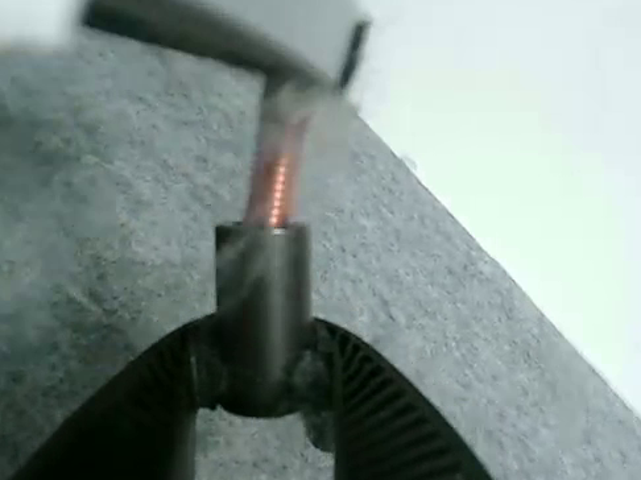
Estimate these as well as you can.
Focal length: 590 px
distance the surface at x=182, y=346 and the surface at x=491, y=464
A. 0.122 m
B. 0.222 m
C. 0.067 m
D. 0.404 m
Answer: B
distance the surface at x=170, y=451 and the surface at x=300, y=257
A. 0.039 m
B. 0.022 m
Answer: A
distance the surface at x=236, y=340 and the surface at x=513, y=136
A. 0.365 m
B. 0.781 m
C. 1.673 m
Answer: A
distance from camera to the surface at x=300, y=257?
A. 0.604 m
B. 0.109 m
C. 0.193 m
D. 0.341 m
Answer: B
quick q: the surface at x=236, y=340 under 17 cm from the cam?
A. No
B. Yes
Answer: B
